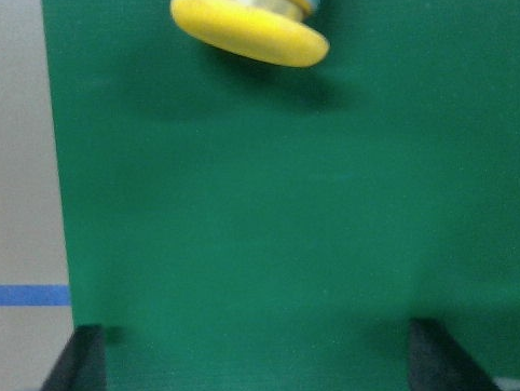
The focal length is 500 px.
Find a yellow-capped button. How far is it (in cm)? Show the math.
Pixel: (252, 32)
Edge pixels: (170, 7), (325, 54)
Span in the image = √((325 - 170)² + (54 - 7)²) = 162 px
Real span ≈ 4.0 cm
Distance = focal length × real span / span in the image = 500 × 4.0 / 162 = 12.3 cm
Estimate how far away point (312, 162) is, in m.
0.142
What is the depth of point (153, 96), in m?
0.144
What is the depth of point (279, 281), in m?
0.147
